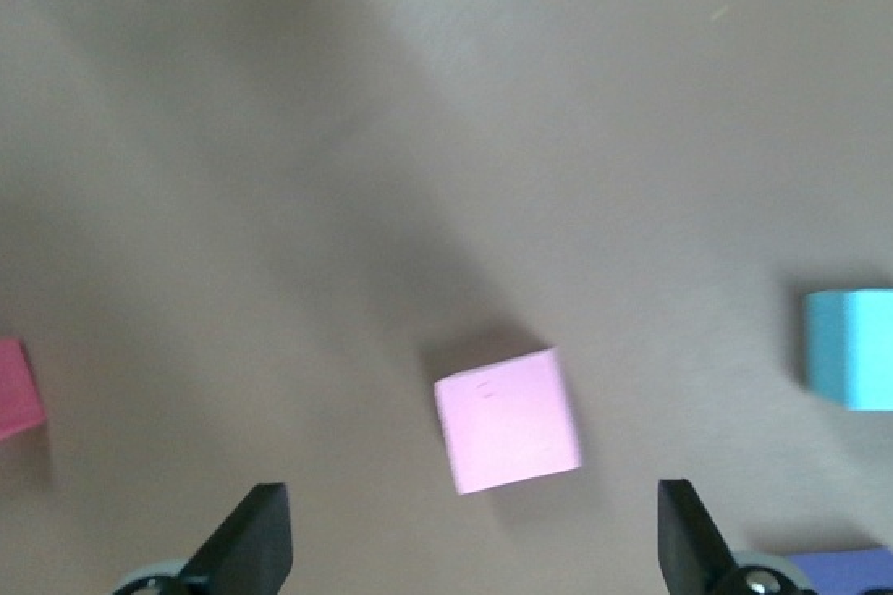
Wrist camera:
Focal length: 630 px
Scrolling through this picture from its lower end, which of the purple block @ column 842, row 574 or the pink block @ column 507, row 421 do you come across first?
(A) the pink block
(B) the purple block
B
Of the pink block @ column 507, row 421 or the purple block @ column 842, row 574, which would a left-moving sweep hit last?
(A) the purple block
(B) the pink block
B
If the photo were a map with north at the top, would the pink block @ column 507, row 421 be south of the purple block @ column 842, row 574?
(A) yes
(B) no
B
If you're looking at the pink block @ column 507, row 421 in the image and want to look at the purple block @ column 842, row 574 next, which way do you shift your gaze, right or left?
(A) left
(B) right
B
